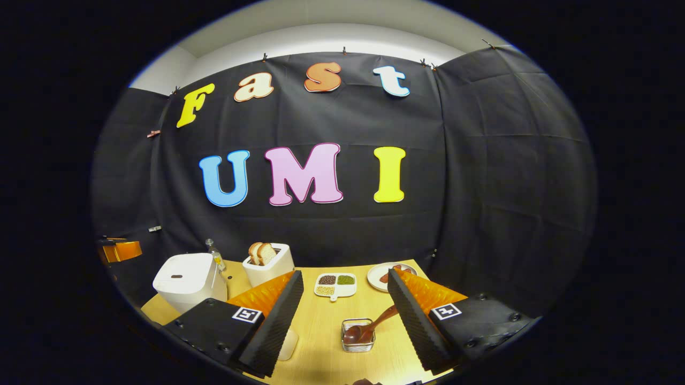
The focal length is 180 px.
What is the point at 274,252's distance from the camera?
57.8 centimetres

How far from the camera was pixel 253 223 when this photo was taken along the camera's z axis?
770 millimetres

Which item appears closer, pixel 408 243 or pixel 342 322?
pixel 342 322

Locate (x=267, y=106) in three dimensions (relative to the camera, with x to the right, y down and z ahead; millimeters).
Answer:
(-379, -515, 682)

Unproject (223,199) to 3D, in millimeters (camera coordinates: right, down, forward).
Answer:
(-609, 13, 718)

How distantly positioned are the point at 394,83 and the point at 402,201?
801 millimetres

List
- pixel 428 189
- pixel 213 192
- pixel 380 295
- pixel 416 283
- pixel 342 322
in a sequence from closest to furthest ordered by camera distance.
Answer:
1. pixel 416 283
2. pixel 342 322
3. pixel 380 295
4. pixel 213 192
5. pixel 428 189

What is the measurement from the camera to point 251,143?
0.705 m

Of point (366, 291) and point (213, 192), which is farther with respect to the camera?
point (213, 192)

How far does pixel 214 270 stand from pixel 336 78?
1144mm

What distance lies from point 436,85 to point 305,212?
4.125 feet

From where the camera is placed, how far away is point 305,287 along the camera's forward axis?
56.4 centimetres

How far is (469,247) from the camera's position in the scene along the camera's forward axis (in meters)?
0.684

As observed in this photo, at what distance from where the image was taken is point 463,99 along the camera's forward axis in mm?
641

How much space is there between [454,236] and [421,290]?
91.9cm

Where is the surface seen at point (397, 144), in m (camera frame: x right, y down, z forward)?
(0.277, -0.303, 0.810)

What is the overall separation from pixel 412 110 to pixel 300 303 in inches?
45.53

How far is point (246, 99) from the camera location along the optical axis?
0.643m

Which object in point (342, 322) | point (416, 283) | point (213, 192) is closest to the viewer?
point (416, 283)

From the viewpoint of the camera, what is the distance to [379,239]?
0.858 meters

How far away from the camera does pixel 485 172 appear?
0.618 meters

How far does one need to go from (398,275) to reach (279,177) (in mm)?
742

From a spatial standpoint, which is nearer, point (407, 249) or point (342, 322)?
point (342, 322)
